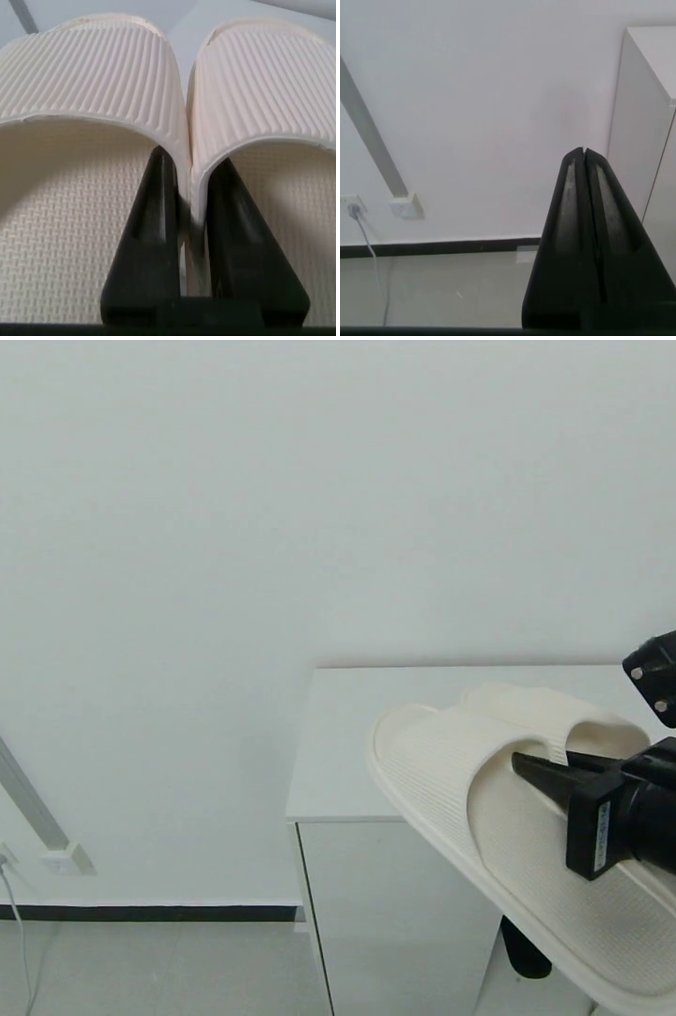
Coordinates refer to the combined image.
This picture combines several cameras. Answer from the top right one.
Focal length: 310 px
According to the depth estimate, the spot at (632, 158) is 51.0 centimetres from the camera.
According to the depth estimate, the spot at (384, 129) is 73.9 centimetres from the camera.
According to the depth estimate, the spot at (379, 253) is 108.6 centimetres from the camera.
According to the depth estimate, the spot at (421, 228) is 98.8 centimetres from the camera.
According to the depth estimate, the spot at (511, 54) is 59.2 centimetres from the camera.
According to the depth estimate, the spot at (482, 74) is 62.4 centimetres from the camera.
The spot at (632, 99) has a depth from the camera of 49.4 centimetres.
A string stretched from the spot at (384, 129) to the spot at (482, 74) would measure 26.8 centimetres.
